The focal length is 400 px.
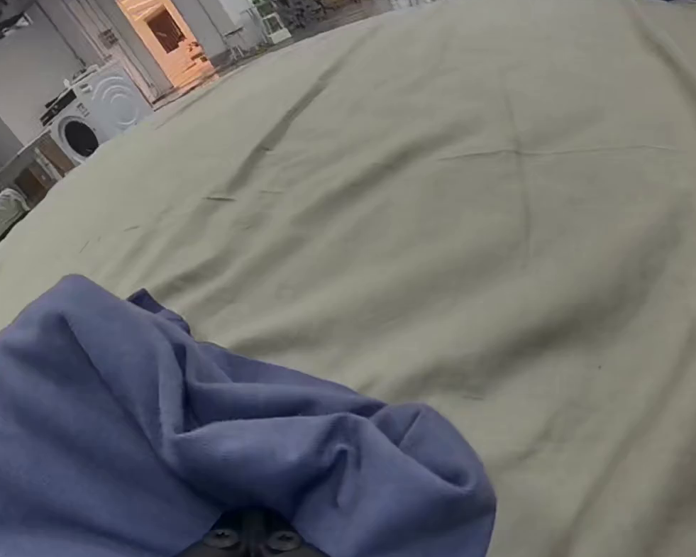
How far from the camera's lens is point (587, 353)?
0.113 m

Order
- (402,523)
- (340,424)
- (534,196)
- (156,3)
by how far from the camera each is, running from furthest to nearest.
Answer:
(156,3)
(534,196)
(340,424)
(402,523)

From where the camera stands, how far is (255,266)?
205 mm

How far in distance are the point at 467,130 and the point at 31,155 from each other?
12.836 feet

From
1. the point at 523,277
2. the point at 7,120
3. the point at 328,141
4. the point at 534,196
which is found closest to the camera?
the point at 523,277

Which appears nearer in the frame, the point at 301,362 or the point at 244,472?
the point at 244,472

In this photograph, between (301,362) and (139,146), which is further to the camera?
(139,146)

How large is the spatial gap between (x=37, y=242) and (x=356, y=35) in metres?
0.673

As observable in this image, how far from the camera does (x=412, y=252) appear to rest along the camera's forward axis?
0.172 metres

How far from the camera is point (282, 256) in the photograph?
20.3 centimetres

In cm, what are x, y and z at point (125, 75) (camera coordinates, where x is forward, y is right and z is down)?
(262.8, -161.5, -168.5)

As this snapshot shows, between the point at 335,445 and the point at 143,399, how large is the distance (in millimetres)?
58

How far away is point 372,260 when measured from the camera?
17.8cm

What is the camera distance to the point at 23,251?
55.0 cm

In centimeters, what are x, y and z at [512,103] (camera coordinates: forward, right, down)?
(25.1, 11.5, -11.9)

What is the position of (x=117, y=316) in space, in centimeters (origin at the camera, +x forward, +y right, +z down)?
(11.6, -7.5, 1.1)

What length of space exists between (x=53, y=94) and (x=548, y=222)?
8307mm

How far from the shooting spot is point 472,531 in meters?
0.081

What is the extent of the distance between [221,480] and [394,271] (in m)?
0.106

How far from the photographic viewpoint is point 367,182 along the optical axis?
0.756 feet

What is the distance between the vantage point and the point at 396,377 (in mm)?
129

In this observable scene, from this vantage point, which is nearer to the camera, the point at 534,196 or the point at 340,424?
the point at 340,424

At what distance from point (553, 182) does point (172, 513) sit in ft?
0.668
